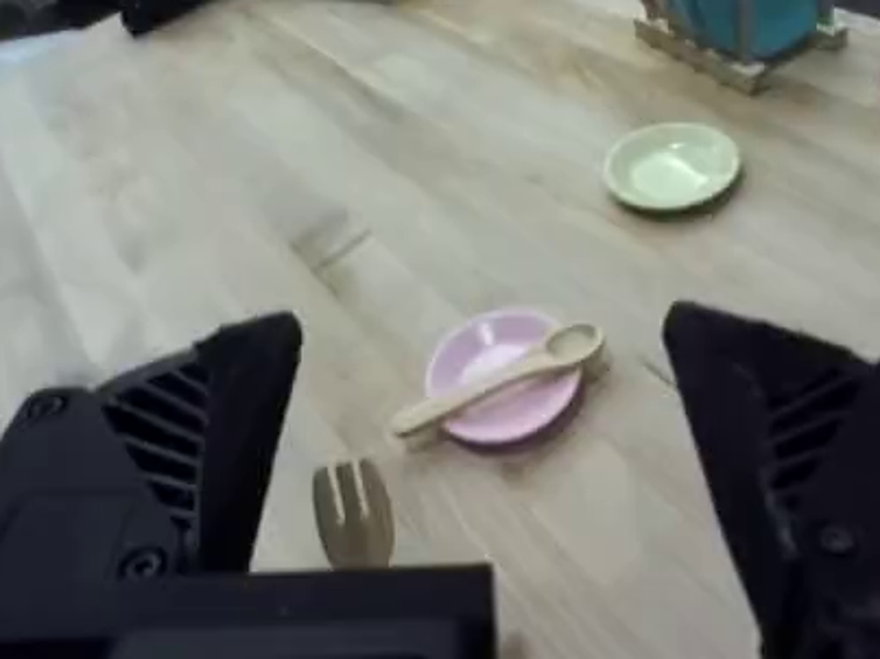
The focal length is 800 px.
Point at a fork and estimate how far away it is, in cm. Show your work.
Location: (348, 483)
Endpoints: (317, 523), (392, 509)
Apparent span = sqrt((392 - 317)^2 + (523 - 509)^2) = 76 px
Actual span: about 2.6 cm
Distance from the camera = focal length * actual span / apparent span = 800 * 2.6 / 76 = 27.4 cm
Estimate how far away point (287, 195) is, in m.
0.567
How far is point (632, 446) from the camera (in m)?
0.357
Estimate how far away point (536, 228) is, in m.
0.478
